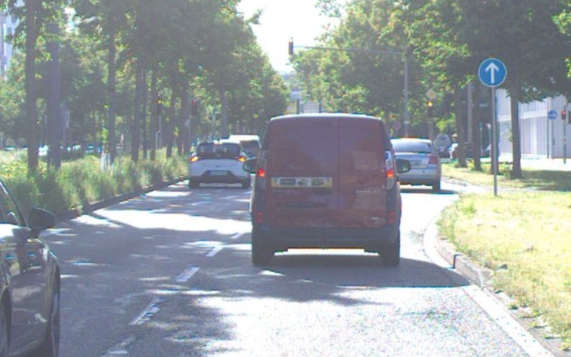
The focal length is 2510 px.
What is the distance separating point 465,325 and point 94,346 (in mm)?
3589

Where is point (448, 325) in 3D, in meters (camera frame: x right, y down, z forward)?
(1.35, 1.21, 20.76)

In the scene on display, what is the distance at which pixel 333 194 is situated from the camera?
28.4 m

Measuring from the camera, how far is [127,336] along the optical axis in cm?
1943

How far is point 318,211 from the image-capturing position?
28371 millimetres

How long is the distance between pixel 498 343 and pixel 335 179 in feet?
31.7

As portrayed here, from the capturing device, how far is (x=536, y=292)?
2270cm

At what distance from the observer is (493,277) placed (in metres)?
25.9

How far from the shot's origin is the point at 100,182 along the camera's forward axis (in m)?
51.1

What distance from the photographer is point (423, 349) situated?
1846 cm

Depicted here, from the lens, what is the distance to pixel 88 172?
50924 millimetres

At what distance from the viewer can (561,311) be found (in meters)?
20.7

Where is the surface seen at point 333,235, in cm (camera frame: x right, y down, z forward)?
(54, 65, 2838)

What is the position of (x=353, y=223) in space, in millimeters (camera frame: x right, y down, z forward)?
(771, 505, 28378)
